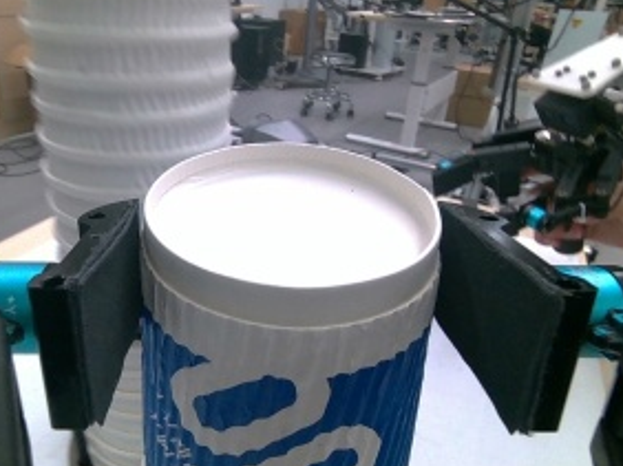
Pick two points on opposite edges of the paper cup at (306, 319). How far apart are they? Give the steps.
True size ≈ 4.7 cm
Opposite edges: (144, 319), (429, 319)
Size in the image = 429 - 144 = 285 px
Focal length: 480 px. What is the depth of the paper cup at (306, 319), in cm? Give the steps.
Distance from the camera = focal length * true size / size in the image = 480 * 4.7 / 285 = 7.9 cm
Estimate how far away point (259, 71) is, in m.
4.22
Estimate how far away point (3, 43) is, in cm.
255.0
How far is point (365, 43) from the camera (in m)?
4.26
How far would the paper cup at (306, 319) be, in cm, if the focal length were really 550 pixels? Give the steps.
Distance from the camera = focal length * true size / size in the image = 550 * 4.7 / 285 = 9.1 cm
